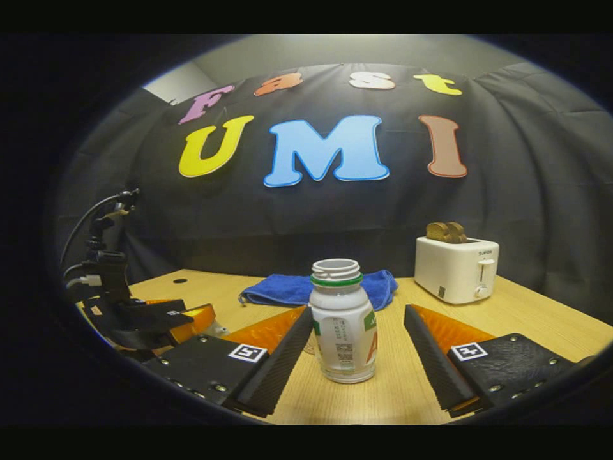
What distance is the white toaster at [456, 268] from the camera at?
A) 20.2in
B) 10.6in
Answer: B) 10.6in
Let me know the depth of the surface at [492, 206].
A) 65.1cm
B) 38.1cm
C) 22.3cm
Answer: B) 38.1cm
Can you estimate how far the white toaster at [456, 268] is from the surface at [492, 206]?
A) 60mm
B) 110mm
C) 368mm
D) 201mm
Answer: C) 368mm
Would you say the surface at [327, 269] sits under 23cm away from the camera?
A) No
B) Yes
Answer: B) Yes
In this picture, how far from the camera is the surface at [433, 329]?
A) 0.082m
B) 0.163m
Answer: A) 0.082m
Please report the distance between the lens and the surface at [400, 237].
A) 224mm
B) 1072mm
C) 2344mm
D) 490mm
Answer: D) 490mm
